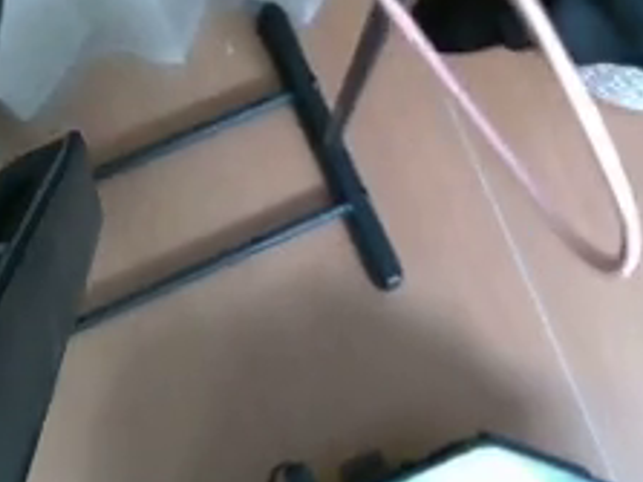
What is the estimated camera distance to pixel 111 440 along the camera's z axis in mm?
1197

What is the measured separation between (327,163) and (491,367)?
348 millimetres

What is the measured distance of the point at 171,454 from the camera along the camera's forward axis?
1.201 meters

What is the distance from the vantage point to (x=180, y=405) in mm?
1209

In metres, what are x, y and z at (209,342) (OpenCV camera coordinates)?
(-0.141, 0.128, 1.220)

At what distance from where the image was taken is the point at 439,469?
3.157 ft

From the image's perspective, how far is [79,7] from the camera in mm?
1099

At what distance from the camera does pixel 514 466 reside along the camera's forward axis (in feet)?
3.166

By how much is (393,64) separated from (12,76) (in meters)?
0.499

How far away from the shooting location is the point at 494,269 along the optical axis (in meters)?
1.259

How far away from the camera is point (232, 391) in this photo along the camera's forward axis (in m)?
1.216

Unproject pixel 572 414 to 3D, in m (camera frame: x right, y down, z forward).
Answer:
(0.337, 0.230, 1.242)

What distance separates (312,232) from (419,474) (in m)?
0.394

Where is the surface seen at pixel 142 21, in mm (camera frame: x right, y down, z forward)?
(-201, -251, 1074)

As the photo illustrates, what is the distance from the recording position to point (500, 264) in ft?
4.137

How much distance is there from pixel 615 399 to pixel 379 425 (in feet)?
1.057
